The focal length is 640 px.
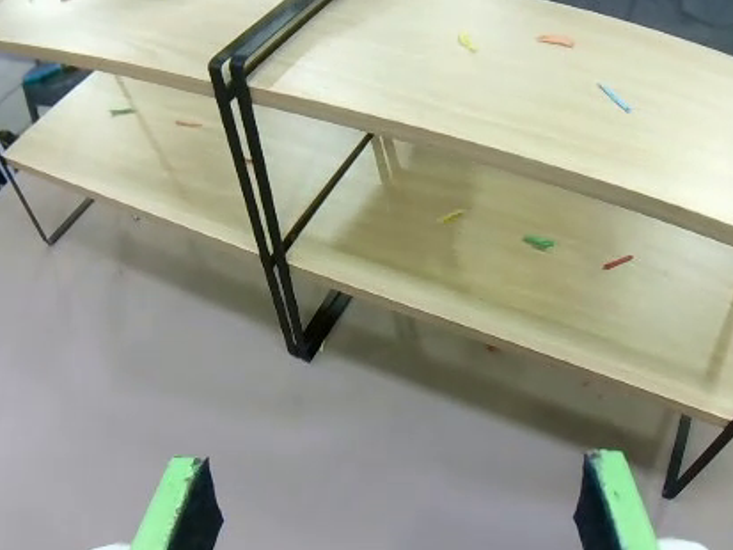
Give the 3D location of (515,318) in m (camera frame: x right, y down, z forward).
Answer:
(0.118, 0.034, 0.498)

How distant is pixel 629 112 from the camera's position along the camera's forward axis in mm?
376

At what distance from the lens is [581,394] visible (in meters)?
0.624

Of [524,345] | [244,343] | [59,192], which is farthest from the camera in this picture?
[59,192]

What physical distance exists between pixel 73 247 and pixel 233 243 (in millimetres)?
357

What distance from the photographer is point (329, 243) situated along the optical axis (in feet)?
1.840

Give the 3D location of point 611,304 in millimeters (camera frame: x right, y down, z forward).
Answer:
(201, 23, 501)

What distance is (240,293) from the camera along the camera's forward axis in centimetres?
73.4

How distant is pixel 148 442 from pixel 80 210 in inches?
15.17

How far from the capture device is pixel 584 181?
34.7 cm

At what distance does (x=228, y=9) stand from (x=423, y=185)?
0.794 feet

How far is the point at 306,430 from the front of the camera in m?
0.624

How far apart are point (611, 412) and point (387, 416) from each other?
0.748ft

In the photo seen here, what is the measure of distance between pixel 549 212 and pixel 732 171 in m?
0.234

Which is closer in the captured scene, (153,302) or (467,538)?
(467,538)

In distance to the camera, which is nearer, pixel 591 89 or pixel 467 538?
pixel 591 89

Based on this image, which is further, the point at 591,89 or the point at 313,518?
the point at 313,518

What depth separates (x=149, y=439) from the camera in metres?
0.625

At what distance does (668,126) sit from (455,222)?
235 millimetres

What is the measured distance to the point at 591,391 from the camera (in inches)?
24.62

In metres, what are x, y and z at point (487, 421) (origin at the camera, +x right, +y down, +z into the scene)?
(0.119, 0.144, 0.616)

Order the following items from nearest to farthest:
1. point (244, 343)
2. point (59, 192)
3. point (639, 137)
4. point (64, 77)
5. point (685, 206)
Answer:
point (685, 206)
point (639, 137)
point (244, 343)
point (59, 192)
point (64, 77)

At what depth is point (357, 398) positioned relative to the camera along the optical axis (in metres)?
0.642
